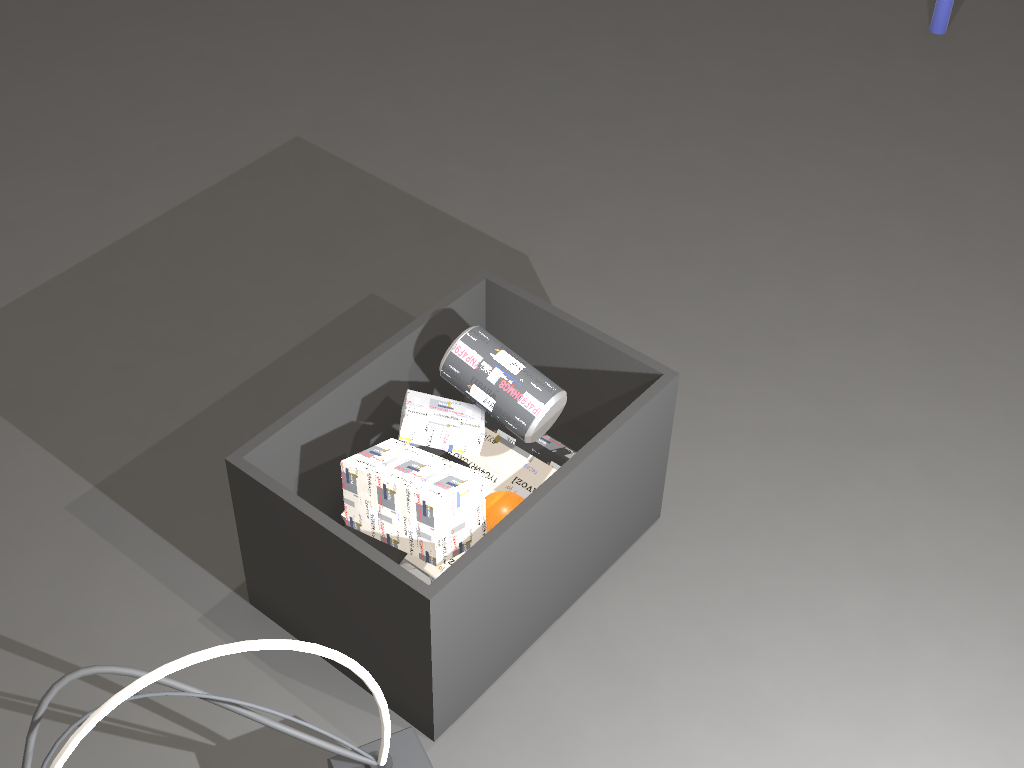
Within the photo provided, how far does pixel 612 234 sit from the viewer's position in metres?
1.971

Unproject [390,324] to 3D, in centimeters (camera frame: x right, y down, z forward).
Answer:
(-15.6, -7.7, 182.2)

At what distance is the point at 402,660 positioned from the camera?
4.337 ft

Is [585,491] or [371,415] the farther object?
[371,415]

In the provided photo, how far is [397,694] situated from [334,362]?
1.727 ft

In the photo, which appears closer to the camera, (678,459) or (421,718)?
(421,718)

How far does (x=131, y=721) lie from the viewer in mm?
1383

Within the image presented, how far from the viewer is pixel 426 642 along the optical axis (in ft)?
4.165

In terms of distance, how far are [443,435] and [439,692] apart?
0.820 feet

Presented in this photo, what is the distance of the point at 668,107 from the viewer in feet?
7.260

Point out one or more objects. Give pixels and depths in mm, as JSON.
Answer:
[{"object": "box", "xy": [414, 500], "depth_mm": 1298}]

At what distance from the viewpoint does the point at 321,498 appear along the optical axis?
1.486 meters

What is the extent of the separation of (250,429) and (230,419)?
1.21 inches

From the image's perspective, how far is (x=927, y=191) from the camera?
81.15 inches

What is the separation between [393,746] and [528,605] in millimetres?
226

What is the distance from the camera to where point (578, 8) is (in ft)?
7.997

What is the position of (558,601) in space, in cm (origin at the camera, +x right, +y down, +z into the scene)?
(4.8, 22.4, 146.2)

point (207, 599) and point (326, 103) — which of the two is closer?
point (207, 599)
